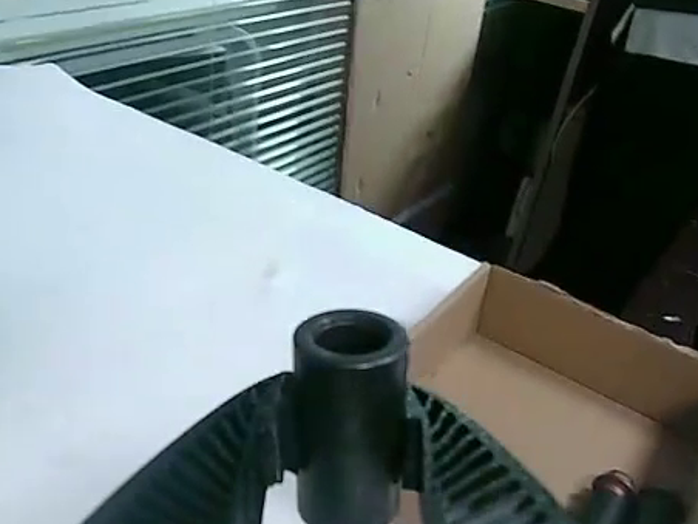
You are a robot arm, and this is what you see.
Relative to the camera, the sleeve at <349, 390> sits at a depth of 12 cm.
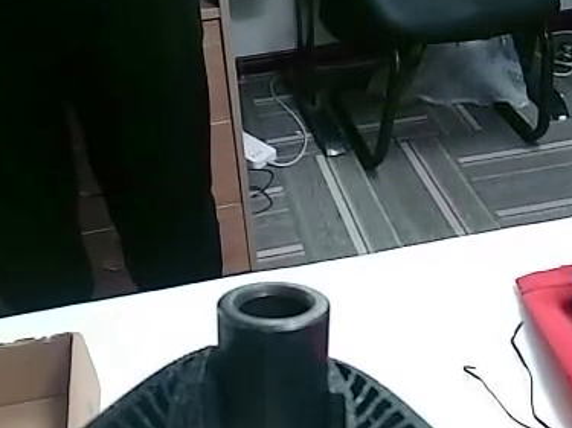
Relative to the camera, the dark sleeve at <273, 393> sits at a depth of 13 cm.
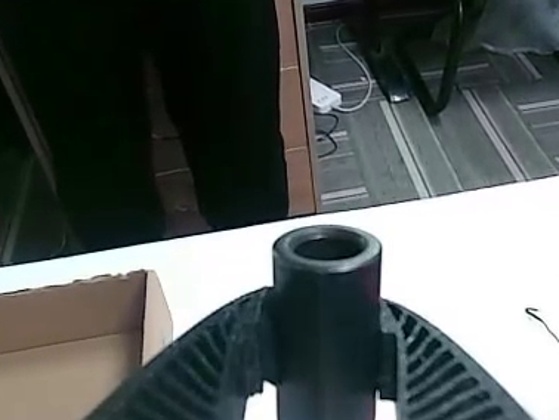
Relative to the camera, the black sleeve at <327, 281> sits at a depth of 13 cm.
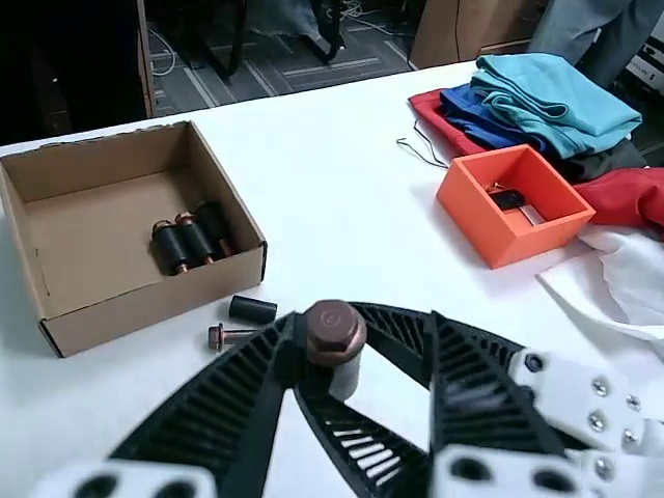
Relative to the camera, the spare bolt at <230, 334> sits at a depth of 34 cm.
